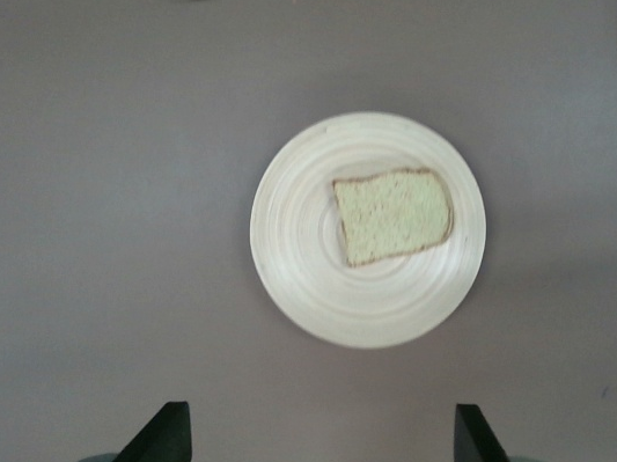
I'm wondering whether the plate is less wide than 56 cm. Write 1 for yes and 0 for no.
1
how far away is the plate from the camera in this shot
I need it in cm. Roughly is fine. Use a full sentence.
The plate is at a depth of 60 cm.
